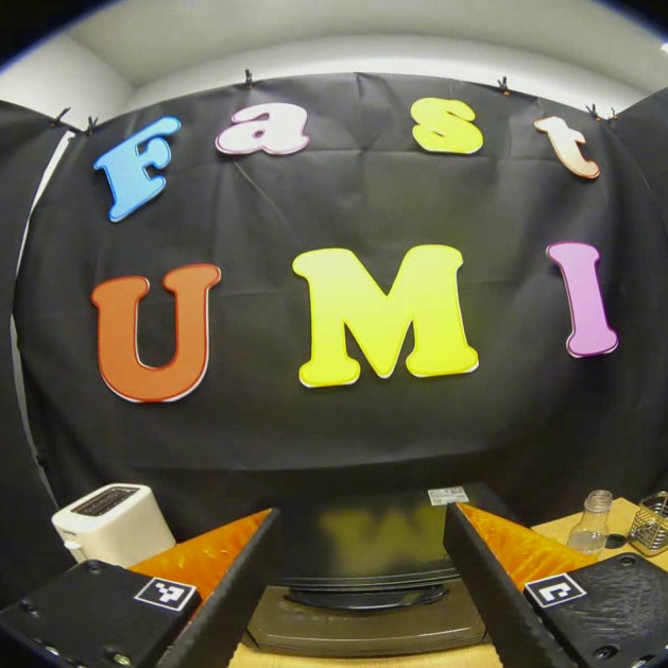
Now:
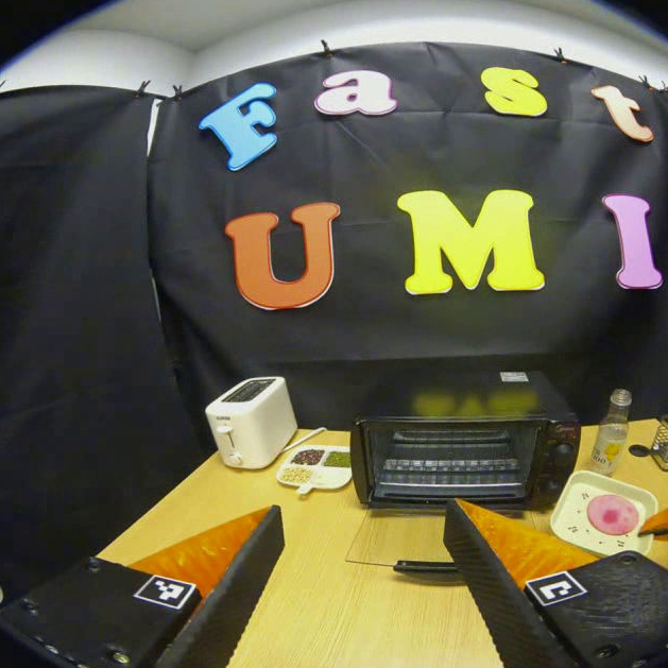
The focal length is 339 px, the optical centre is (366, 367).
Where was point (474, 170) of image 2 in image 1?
[391, 221]
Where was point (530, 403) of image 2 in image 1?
hidden
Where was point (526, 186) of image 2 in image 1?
[454, 239]
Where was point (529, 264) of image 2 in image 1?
[459, 340]
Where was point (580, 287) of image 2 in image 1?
[522, 362]
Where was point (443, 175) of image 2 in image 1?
[352, 229]
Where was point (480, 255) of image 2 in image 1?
[396, 332]
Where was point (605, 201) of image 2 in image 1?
[549, 251]
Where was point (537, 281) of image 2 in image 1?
[470, 362]
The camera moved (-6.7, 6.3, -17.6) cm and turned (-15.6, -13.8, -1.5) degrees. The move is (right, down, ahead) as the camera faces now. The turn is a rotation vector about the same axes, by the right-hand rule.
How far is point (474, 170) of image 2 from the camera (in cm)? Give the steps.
In image 1: (391, 221)
Lens distortion: too large to triangulate
Depth ≈ 65.9 cm
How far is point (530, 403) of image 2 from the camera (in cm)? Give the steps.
In image 1: hidden, so can't triangulate
Depth ≈ 44.6 cm
